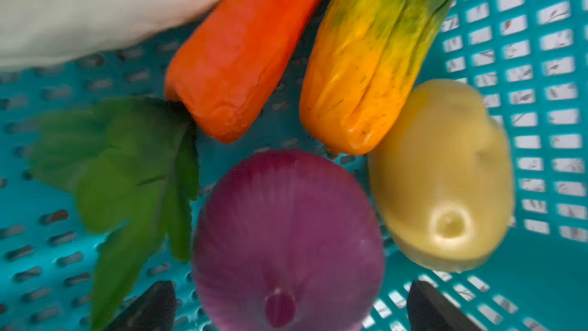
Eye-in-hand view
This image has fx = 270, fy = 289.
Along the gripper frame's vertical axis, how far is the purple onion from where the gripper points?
Up 0.018 metres
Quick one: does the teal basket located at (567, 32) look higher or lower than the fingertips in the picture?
Higher
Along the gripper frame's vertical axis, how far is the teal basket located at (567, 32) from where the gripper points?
Up 0.076 metres
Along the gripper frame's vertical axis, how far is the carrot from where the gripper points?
Up 0.069 metres
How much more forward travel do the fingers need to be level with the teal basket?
0.054 metres
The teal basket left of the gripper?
No
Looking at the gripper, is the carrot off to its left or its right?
Left
